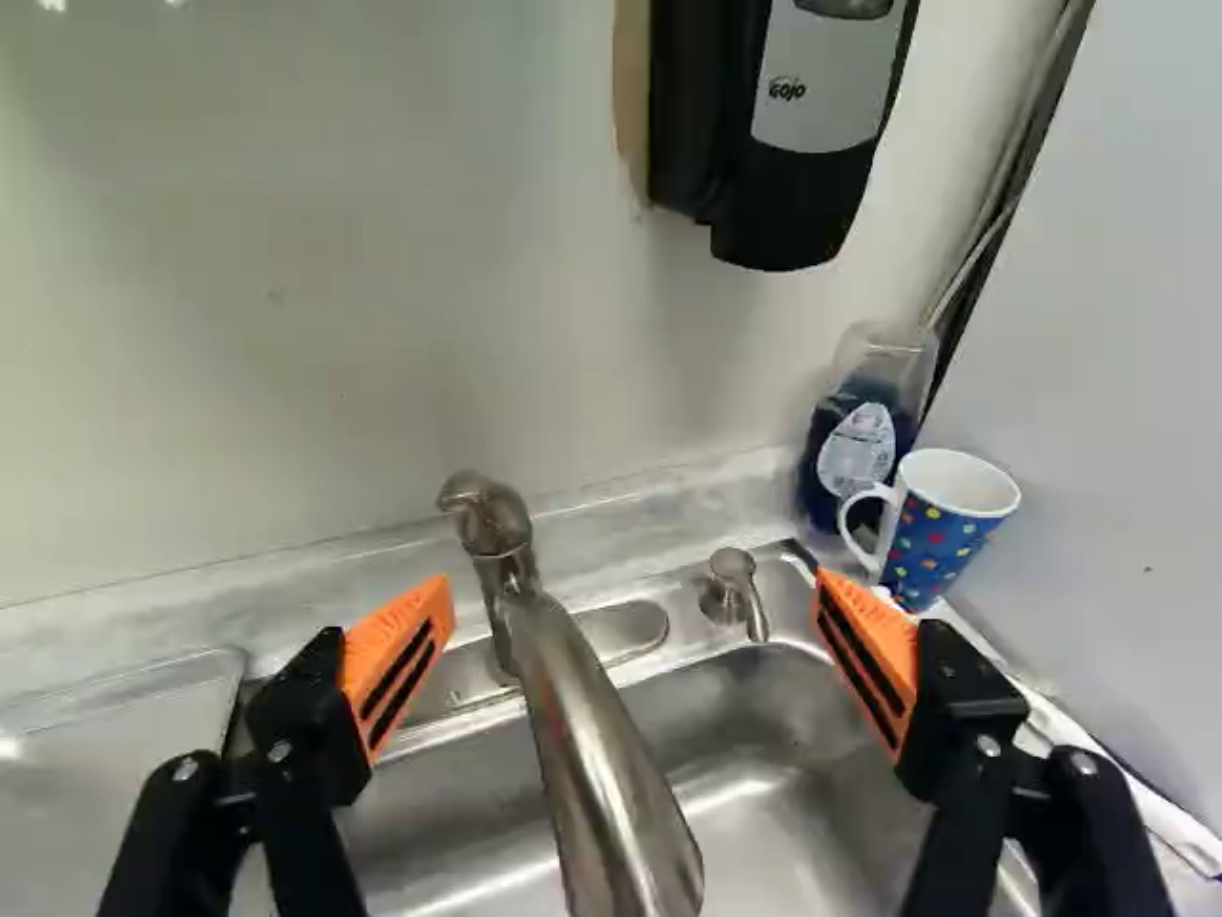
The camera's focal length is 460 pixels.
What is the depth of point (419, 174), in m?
0.267
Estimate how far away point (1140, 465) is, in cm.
29.5
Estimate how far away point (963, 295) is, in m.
0.417
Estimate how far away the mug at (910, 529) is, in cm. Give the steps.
Real size ≈ 13.8 cm
Opposite edges: (869, 571), (981, 459)
Size in pixels = √((981 - 869)² + (571 - 459)²) = 158 px
Depth = focal length · real size / size in pixels = 460 · 13.8 / 158 = 40.2 cm
